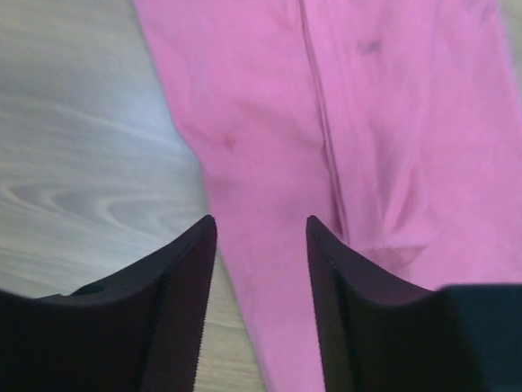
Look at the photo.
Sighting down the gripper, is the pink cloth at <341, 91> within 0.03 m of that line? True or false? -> False.
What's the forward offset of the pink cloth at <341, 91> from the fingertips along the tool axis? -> Around 11.3 cm.
